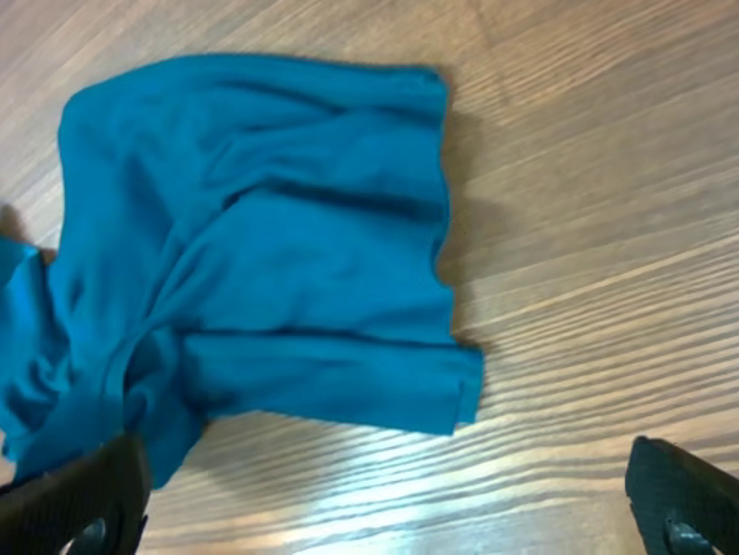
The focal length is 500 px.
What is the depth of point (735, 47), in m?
0.277
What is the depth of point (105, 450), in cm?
8.1
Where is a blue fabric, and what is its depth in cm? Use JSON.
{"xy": [237, 295], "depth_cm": 39.8}
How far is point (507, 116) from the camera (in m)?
0.323
